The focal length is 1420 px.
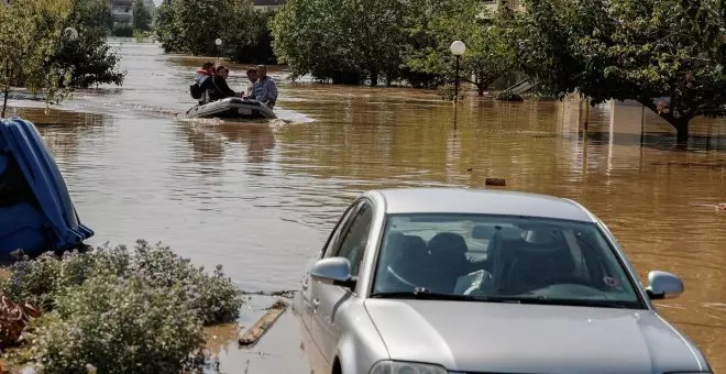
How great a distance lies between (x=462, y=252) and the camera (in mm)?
7133

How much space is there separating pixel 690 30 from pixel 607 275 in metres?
14.5

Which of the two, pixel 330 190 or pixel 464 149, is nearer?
pixel 330 190

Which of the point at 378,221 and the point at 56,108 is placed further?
the point at 56,108

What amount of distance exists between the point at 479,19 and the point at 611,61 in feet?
99.0

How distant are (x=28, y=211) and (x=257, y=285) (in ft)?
7.73

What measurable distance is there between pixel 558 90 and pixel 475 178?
10719 millimetres

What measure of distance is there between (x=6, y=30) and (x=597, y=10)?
44.7 ft

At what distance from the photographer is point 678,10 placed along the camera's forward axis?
2055 cm

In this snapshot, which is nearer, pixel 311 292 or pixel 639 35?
pixel 311 292

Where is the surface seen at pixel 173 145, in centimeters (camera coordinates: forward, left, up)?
(2716, 362, 79)

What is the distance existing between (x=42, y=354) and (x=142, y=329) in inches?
21.9

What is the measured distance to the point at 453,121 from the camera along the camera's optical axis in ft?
125

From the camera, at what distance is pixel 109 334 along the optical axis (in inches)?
296

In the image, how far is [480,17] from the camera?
211 feet

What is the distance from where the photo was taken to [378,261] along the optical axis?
6.88m

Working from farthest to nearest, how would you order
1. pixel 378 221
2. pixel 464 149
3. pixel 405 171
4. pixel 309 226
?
pixel 464 149, pixel 405 171, pixel 309 226, pixel 378 221

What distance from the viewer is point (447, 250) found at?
7.12 m

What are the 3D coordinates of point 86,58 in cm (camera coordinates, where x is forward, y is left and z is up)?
(5372, 1044, 484)

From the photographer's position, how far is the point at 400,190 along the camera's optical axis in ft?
25.6

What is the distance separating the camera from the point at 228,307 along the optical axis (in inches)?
404

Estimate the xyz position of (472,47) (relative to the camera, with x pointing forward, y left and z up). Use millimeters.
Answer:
(56188, -4320, 5493)

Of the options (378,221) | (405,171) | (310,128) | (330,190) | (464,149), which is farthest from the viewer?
(310,128)
